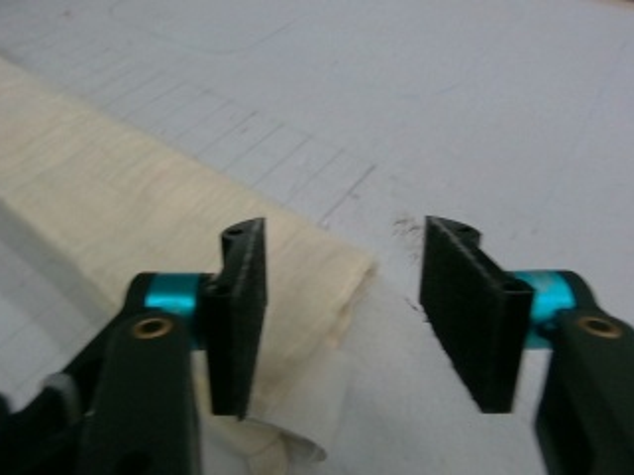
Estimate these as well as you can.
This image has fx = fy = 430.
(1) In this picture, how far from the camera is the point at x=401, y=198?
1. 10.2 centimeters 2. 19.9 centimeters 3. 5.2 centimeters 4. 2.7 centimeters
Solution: 2
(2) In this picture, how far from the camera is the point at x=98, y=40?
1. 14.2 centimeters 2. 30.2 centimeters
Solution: 2
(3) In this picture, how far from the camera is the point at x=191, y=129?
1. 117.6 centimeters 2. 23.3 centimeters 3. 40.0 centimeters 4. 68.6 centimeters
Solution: 2
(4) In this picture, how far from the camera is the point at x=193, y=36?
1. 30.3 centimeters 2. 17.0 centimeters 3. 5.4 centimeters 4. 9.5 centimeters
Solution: 1
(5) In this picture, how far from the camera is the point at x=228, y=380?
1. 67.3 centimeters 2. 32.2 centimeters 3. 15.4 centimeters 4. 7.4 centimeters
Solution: 4
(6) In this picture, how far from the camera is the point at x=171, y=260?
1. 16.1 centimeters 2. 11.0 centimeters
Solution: 1
